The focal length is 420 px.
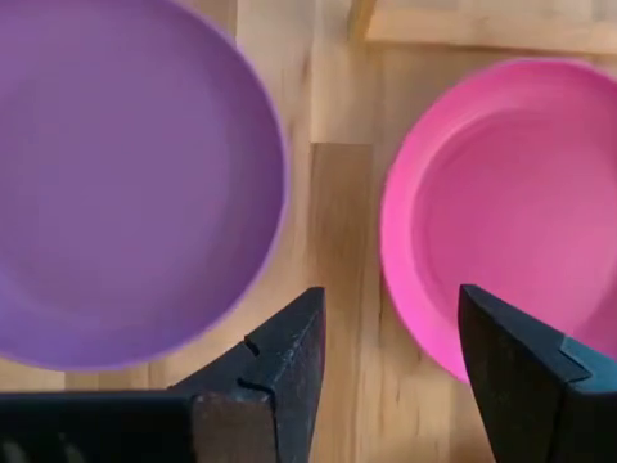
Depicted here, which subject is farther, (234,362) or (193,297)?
(193,297)

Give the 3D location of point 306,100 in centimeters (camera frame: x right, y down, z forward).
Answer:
(0.0, -7.7, 24.8)

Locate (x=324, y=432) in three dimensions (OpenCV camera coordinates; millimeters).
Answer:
(10, 121, 250)

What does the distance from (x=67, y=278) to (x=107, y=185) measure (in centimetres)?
5.6

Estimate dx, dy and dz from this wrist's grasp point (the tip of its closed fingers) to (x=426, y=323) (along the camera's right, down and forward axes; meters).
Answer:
(0.044, 0.033, 0.123)

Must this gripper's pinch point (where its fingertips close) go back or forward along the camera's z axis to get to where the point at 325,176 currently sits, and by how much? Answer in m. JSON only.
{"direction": "forward", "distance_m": 0.141}

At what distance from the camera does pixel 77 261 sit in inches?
9.72

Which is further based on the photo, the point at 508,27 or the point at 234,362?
the point at 508,27

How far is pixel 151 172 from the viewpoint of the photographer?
24.7 centimetres

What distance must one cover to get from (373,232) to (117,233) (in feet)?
0.480

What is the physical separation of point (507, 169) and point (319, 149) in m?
0.116

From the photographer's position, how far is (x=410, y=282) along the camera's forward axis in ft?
0.767

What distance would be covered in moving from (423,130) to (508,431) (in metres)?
0.181

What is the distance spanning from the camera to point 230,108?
24.4 cm

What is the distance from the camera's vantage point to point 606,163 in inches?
9.53

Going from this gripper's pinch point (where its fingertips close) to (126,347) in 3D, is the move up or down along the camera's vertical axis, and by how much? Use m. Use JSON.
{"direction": "down", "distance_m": 0.042}

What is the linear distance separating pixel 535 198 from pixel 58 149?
0.280 m

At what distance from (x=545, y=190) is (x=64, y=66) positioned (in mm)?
290

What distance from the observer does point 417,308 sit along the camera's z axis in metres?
0.231

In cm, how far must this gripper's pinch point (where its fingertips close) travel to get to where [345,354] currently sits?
15.3

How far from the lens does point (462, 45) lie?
24.4 centimetres

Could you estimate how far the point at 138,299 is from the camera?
248 millimetres

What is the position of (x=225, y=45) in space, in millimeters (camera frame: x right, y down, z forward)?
(-43, -97, 223)

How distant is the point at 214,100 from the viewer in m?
0.247

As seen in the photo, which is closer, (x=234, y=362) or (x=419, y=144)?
(x=234, y=362)
